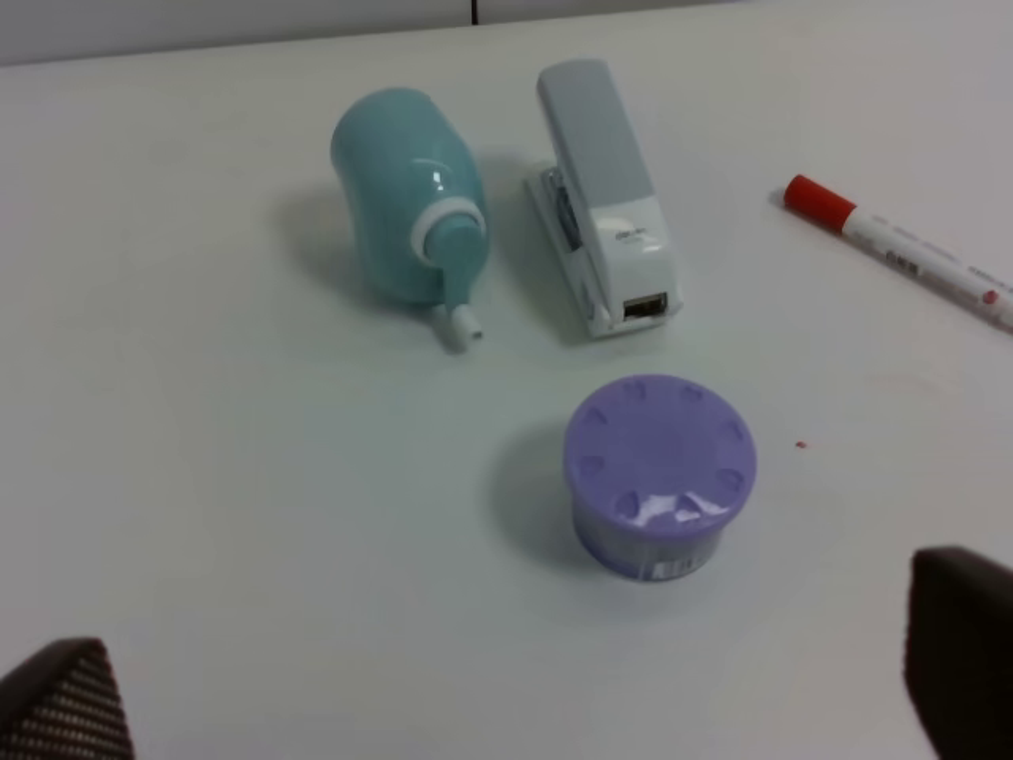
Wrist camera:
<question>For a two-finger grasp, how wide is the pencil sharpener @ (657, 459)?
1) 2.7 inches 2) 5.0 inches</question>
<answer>1</answer>
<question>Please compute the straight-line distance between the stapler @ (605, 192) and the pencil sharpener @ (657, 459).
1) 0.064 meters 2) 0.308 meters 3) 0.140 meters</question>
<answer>3</answer>
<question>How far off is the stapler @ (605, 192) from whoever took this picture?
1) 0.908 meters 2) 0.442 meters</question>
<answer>2</answer>
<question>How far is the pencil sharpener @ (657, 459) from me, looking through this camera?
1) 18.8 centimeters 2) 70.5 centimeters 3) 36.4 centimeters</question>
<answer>3</answer>
